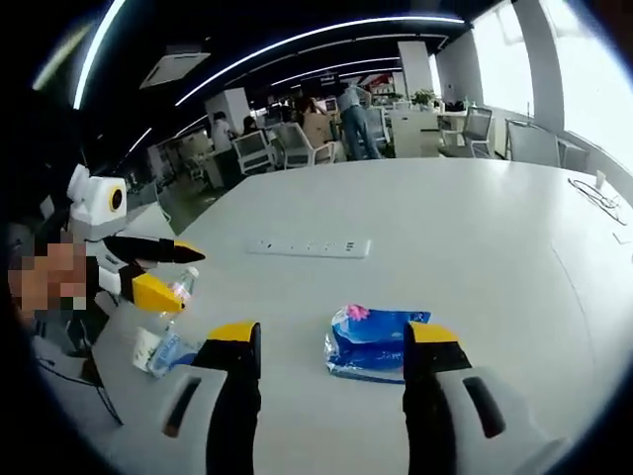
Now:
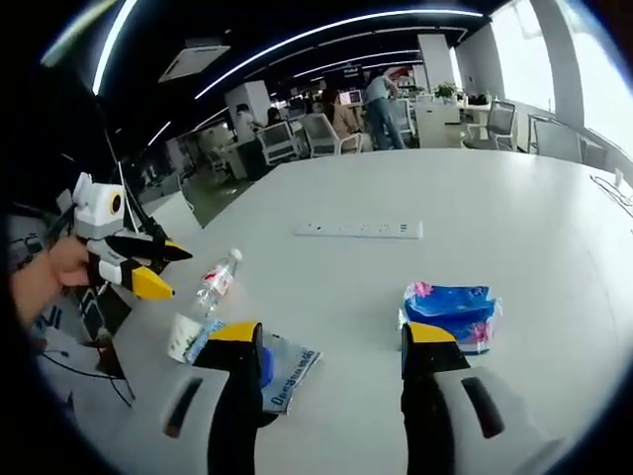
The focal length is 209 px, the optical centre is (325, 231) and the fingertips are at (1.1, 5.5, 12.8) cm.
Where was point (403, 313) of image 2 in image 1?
[330, 338]
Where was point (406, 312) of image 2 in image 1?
[334, 337]
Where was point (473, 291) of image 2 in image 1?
[413, 316]
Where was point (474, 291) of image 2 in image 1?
[414, 316]
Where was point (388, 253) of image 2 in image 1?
[330, 273]
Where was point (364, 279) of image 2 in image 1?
[303, 300]
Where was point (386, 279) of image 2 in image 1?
[324, 301]
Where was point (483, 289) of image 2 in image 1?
[423, 314]
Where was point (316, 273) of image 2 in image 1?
[261, 292]
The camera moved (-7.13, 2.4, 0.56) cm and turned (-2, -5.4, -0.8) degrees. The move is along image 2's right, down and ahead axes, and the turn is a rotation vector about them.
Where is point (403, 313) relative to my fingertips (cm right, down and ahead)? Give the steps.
Match in image 1: (330, 338)
Lens distortion: too large to triangulate
Depth by eye ≈ 24.3 cm
Right of the camera ≈ 10.0 cm
Down from the camera ≈ 10.6 cm
From the fingertips = (right, down, depth) - fingertips = (10.0, 10.6, 24.3) - (1.1, 5.5, 12.8) = (8.9, 5.1, 11.5) cm
Would the fingertips close on that exact spot? no
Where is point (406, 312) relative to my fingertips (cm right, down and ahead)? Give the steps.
Match in image 1: (334, 337)
Lens distortion: too large to triangulate
Depth by eye ≈ 24.4 cm
Right of the camera ≈ 10.5 cm
Down from the camera ≈ 10.5 cm
From the fingertips = (right, down, depth) - fingertips = (10.5, 10.5, 24.4) - (1.1, 5.5, 12.8) = (9.4, 5.0, 11.6) cm
Would the fingertips close on that exact spot? no
